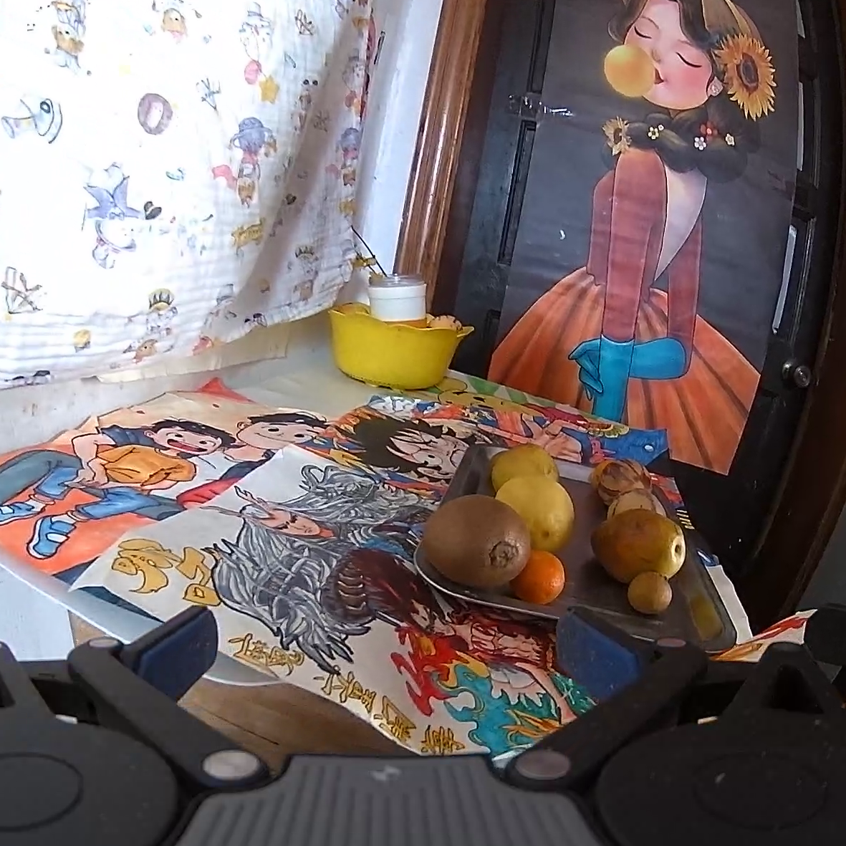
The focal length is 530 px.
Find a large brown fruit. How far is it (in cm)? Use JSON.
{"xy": [476, 539], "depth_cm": 27.1}
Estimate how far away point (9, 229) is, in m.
0.232
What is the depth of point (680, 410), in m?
1.020
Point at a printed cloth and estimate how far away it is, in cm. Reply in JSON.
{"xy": [54, 180], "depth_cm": 24.5}
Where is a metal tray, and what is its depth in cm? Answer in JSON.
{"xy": [591, 587], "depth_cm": 32.8}
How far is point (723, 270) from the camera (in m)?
0.895
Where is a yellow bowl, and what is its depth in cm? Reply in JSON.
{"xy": [392, 354], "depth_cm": 70.3}
